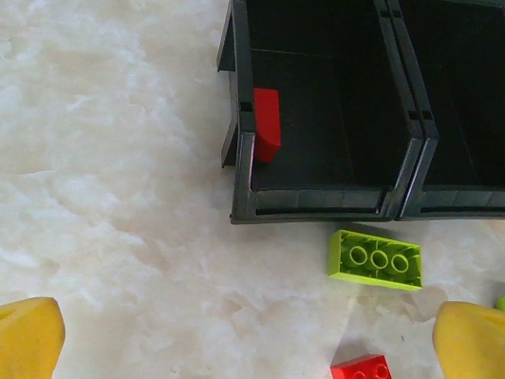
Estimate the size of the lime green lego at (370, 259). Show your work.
Physical span ≈ 6.7 cm
Endpoints: (330, 252), (420, 269)
Span in the image = √((420 - 330)² + (269 - 252)²) = 92 px
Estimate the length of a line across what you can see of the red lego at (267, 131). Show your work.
Physical span ≈ 5.5 cm
Endpoints: (267, 89), (267, 162)
Span in the image = 162 - 89 = 73 px
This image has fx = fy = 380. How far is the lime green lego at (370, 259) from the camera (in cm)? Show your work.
Depth = focal length × physical span / span in the image = 380 × 6.7 / 92 = 27.7 cm
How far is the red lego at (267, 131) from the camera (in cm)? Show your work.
Depth = focal length × physical span / span in the image = 380 × 5.5 / 73 = 28.6 cm
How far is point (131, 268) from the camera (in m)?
0.25
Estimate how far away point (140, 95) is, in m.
0.30
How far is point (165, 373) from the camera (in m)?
0.23
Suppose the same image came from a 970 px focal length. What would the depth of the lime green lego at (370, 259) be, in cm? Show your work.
Depth = focal length × physical span / span in the image = 970 × 6.7 / 92 = 70.6 cm
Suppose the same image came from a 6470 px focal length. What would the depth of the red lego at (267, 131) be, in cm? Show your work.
Depth = focal length × physical span / span in the image = 6470 × 5.5 / 73 = 487.5 cm
